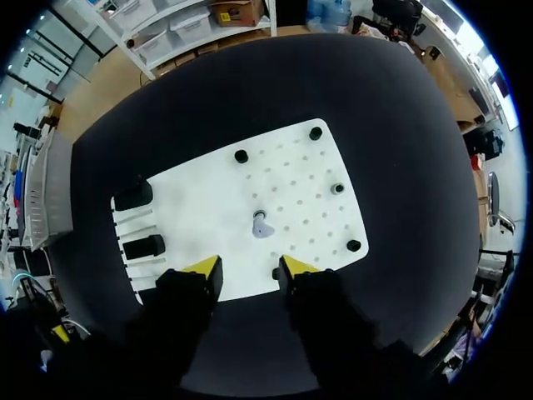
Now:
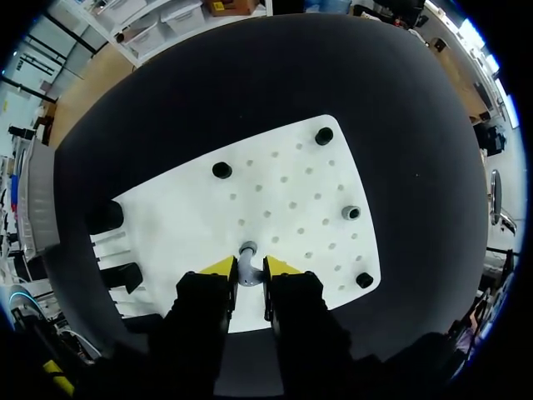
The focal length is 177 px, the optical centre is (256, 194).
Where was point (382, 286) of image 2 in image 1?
[371, 254]
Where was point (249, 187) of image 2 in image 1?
[261, 170]
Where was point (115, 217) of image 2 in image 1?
[146, 195]
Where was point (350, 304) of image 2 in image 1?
[344, 268]
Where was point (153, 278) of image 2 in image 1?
[175, 249]
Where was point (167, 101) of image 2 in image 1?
[193, 104]
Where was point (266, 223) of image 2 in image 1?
[273, 196]
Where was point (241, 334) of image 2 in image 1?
[247, 299]
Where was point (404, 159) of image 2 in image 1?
[383, 151]
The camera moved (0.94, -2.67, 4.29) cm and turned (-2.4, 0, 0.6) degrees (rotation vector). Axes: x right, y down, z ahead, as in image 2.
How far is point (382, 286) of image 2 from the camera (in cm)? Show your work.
Same point in image 1: (371, 254)
Lens distortion: too large to triangulate
Depth by eye ≈ 11.9 cm
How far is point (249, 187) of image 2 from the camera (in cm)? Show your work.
Same point in image 1: (261, 170)
Lens distortion: small
With the camera's turn undone = (261, 170) rotated by (2.4, 0, -0.6) degrees = (261, 162)
Disparity in y = 162 − 187 = -25 px
Pixels from centre = 162 − 194 = -32 px
Depth = (focal length × move down − pixels from centre × move ahead) / disparity = (177 × (-2.67) − (-32) × 4.29) / (-25) = (-472.59 − (-137.28)) / (-25) = -335.31 / (-25) = 13.4 cm
